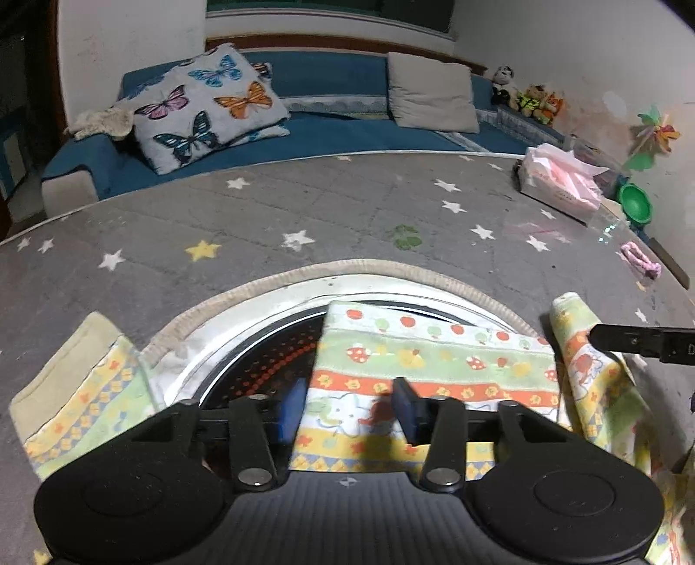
The distance separating the spot at pixel <541, 323> and the grey star-printed bench at pixel <303, 208> is roughly 9 inches.
In camera coordinates, the grey star-printed bench at pixel <303, 208> has a depth of 11 inches.
The depth of the patterned garment at pixel <429, 373> is 7 inches.
Of the spot at pixel <77, 331> and the spot at pixel <501, 239>, nearest the camera position is the spot at pixel <77, 331>.
The depth of the spot at pixel <568, 143> is 55 inches.
